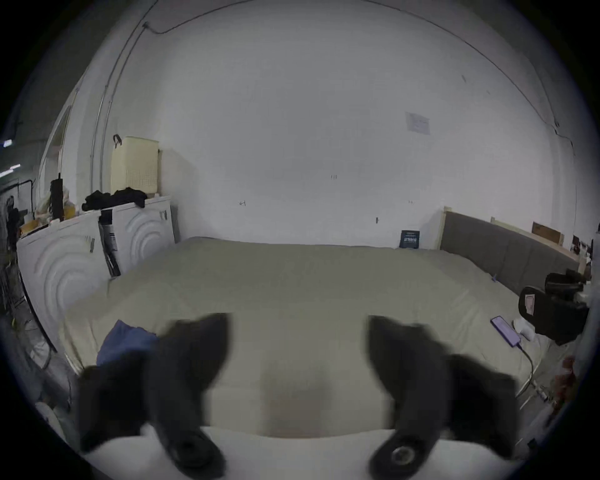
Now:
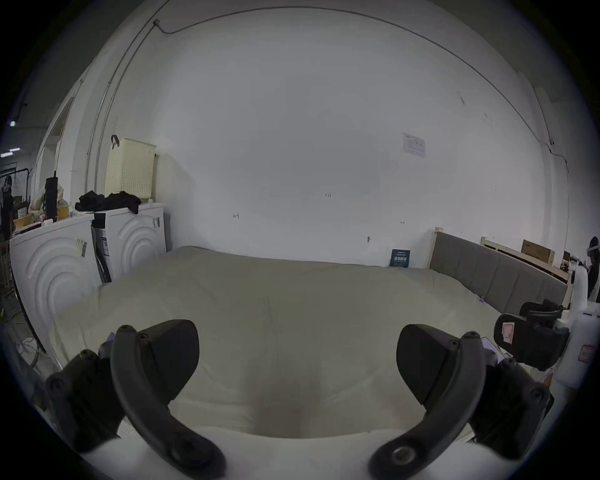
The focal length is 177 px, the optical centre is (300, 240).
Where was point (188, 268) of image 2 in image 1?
[197, 257]
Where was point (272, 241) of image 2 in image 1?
[280, 227]
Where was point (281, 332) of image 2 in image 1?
[290, 311]
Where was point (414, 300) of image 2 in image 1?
[425, 279]
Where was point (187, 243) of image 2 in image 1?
[196, 233]
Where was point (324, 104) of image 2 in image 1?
[324, 88]
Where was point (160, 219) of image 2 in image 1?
[167, 212]
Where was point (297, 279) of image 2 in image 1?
[306, 261]
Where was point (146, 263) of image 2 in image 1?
[155, 255]
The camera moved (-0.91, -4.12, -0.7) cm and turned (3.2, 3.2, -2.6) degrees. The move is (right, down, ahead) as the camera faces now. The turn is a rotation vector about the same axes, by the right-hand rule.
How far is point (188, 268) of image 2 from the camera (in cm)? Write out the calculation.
In image 1: (197, 257)
Lens distortion: too large to triangulate
Depth ≈ 83.9 cm
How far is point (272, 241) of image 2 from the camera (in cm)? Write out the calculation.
In image 1: (280, 227)
Lens distortion: small
With the camera's turn undone = (280, 227) rotated by (-3.2, -3.2, 2.6) degrees = (270, 236)
Shift in y = 236 - 241 = -5 px, too small to triangulate
Depth ≈ 125.0 cm
